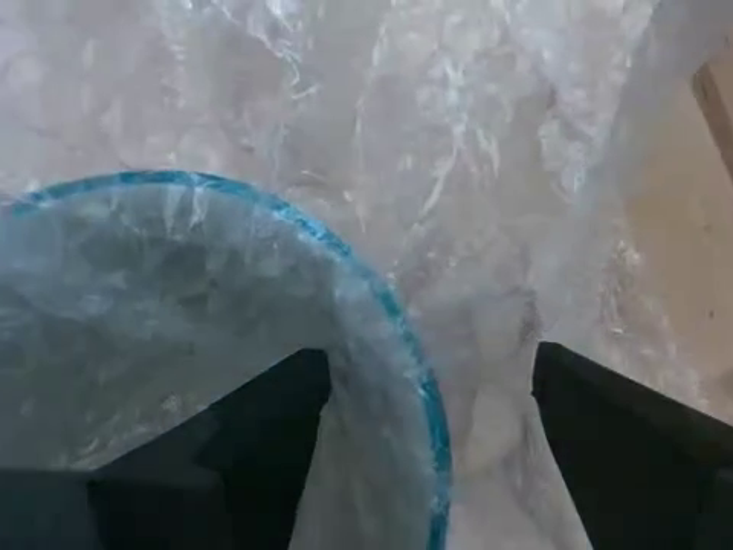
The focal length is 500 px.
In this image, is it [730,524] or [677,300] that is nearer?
[730,524]

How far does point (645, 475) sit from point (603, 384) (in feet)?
0.06

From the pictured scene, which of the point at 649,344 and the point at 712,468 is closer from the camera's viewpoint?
the point at 712,468

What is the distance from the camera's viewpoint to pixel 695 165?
183 millimetres

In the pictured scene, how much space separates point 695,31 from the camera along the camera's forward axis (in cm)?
18.9

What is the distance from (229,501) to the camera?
0.06 meters

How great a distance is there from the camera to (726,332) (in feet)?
0.58

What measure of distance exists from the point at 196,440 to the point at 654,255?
17.5 centimetres

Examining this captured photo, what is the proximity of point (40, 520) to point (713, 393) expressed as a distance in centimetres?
20.4

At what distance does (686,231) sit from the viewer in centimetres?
18.0

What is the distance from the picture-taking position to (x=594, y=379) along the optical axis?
0.08 meters

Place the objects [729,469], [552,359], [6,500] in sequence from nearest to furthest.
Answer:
[6,500], [729,469], [552,359]

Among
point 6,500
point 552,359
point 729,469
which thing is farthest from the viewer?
point 552,359

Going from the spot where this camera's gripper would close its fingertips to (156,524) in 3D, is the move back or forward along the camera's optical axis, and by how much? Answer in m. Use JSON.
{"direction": "back", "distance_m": 0.066}

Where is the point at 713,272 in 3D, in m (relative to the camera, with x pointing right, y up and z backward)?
(0.129, 0.001, -0.179)

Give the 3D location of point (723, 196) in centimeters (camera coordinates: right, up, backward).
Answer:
(13.5, 3.0, -18.2)

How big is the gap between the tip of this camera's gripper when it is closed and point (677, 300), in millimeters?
123

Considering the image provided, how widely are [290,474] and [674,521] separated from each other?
5.6 cm

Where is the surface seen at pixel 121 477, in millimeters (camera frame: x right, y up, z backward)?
(-19, -16, -39)

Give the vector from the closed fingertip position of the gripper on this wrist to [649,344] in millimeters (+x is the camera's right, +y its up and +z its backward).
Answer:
(89, -6, -67)

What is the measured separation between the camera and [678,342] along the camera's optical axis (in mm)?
176

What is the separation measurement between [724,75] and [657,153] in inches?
1.72

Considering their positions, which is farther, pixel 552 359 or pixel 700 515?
pixel 552 359

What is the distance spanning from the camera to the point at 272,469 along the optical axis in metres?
0.07

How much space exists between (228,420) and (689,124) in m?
0.20

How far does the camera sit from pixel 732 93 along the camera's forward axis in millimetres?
186

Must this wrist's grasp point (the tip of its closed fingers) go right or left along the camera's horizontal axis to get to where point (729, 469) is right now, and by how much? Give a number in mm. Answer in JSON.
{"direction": "right", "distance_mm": 28}
